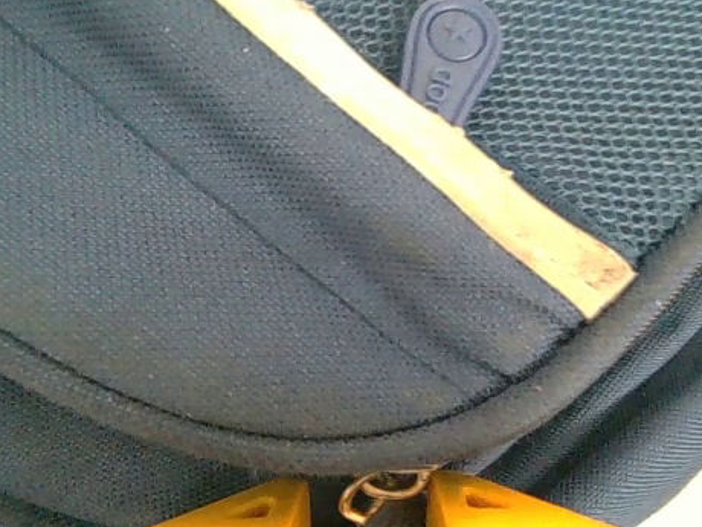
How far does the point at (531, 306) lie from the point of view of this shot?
approx. 69 mm
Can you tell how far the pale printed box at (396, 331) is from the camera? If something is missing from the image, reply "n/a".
n/a
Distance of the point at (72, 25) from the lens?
approx. 68 mm
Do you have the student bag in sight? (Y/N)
Y
